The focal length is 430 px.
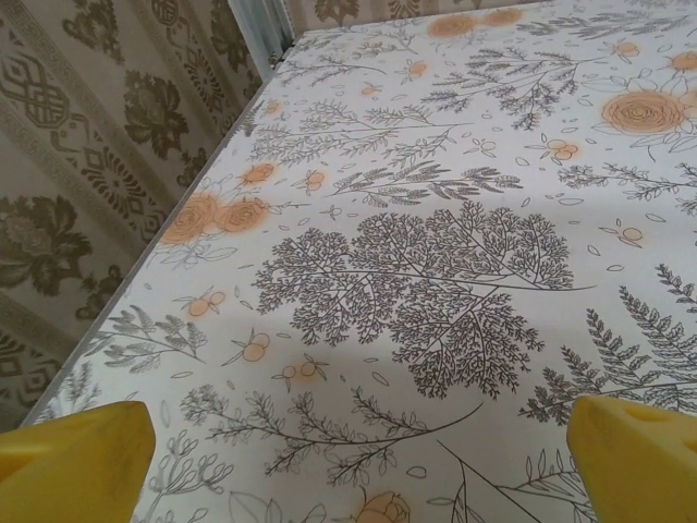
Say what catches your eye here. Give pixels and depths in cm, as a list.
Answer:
- flowered table [436, 218]: 22.7 cm

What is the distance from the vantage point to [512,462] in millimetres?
148

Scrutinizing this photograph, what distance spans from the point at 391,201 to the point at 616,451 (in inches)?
7.18

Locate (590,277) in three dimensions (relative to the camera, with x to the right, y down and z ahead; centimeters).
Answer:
(10.4, 0.7, 18.4)

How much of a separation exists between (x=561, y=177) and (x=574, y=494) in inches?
6.01

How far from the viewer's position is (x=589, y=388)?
156 mm

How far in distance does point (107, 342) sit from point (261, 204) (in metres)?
0.118

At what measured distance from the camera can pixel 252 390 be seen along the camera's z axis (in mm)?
190

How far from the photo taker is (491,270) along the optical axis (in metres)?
0.198

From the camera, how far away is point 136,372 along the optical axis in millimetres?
212

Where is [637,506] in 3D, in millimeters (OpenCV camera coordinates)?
(49, 42, 72)

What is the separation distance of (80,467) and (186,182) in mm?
352

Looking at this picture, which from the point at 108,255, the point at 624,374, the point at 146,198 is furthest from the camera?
the point at 146,198

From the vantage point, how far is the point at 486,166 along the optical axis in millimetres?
242

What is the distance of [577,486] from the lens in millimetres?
139

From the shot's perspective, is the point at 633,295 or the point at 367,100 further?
the point at 367,100

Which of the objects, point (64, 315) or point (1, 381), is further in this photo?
point (64, 315)

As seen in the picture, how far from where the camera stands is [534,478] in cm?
14.3
